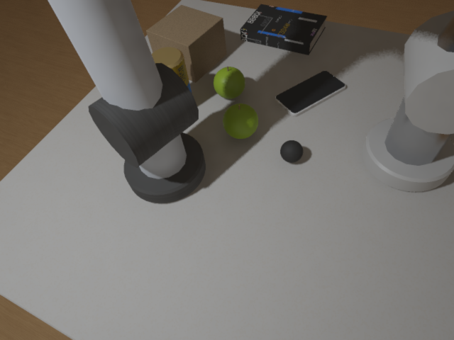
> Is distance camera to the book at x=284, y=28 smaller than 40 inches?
yes
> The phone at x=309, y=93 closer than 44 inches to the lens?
yes
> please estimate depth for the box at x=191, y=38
approximately 27.5 inches
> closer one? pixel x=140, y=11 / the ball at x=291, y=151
the ball at x=291, y=151
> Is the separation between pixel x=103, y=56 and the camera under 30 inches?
yes
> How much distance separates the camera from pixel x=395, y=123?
approximately 20.6 inches
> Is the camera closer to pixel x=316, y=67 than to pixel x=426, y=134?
no
